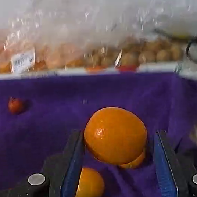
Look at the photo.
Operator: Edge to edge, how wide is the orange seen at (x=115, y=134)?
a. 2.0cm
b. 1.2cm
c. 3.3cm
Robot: c
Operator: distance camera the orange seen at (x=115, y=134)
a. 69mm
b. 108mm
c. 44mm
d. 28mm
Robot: b
